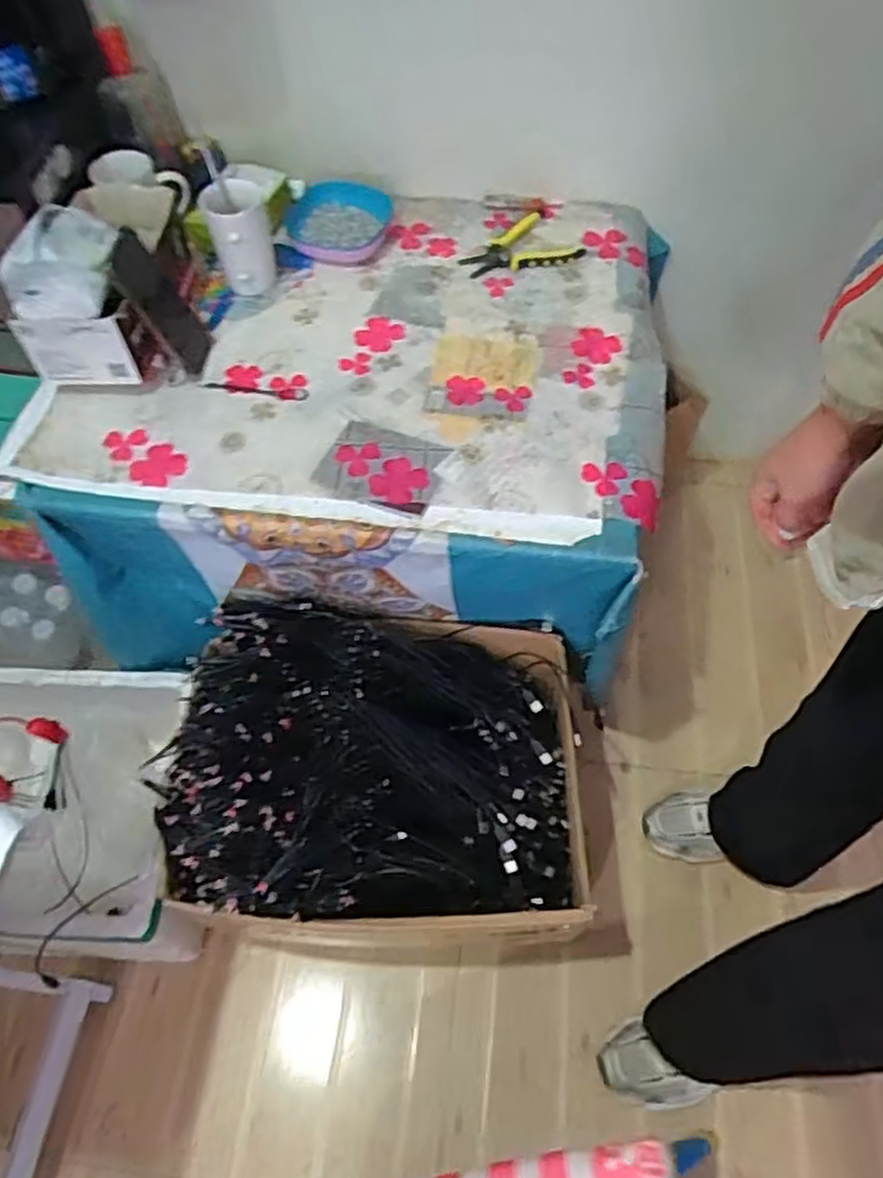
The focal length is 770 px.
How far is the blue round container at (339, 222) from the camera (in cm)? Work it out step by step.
Opposite edges: (285, 222), (392, 222)
Real size across the view ≈ 15.1 cm
Size in pixels = 392 - 285 = 107 px
Distance = focal length * real size / size in pixels = 770 * 15.1 / 107 = 108.7 cm
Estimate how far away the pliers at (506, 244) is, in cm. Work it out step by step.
Opposite edges: (462, 266), (584, 245)
Real size across the view ≈ 16.9 cm
Size in pixels = sqrt((584 - 462)^2 + (266 - 245)^2) = 124 px
Distance = focal length * real size / size in pixels = 770 * 16.9 / 124 = 104.9 cm
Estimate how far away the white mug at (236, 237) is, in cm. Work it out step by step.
Opposite edges: (227, 178), (250, 297)
Real size across the view ≈ 15.9 cm
Size in pixels = sqrt((250 - 227)^2 + (297 - 178)^2) = 121 px
Distance = focal length * real size / size in pixels = 770 * 15.9 / 121 = 101.2 cm
